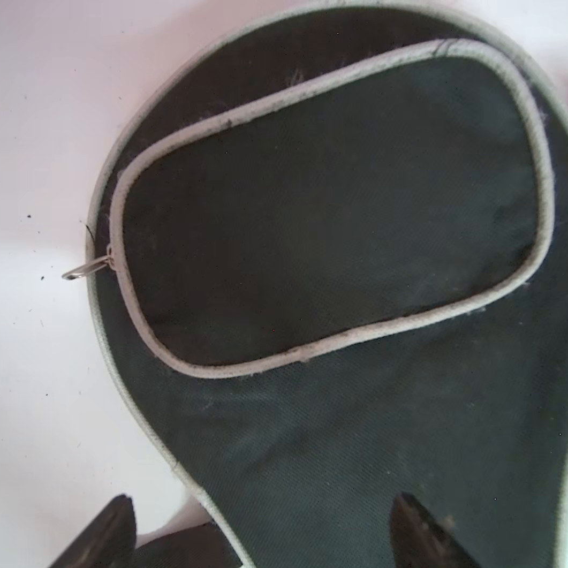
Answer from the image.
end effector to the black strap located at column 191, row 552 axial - 5.0 centimeters
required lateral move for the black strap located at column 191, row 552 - left
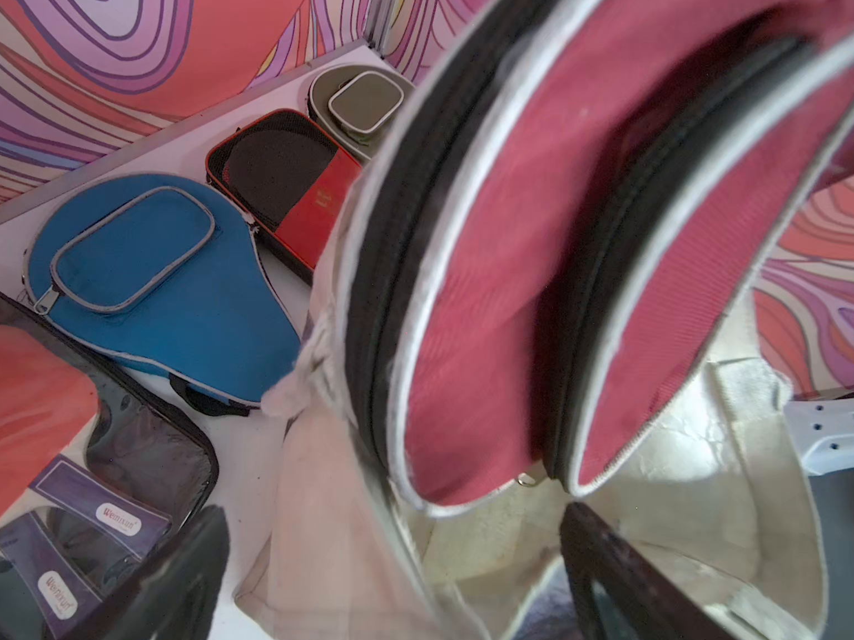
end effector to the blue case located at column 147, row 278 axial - 28.2 centimeters
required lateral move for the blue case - left
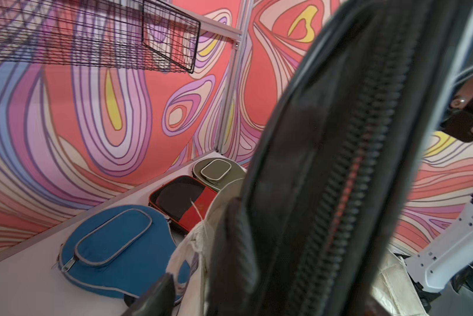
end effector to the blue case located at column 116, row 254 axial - 23.2 centimeters
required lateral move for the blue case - left
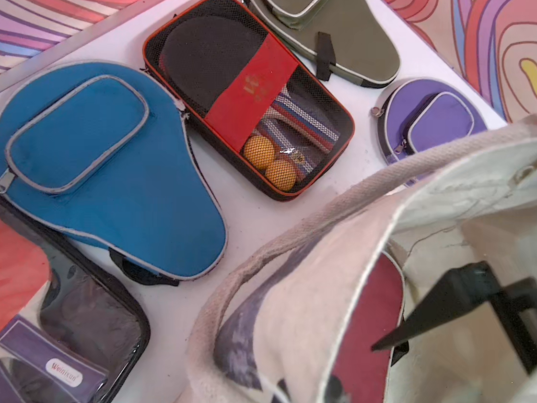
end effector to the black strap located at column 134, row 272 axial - 23.4 centimeters
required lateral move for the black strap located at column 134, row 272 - left
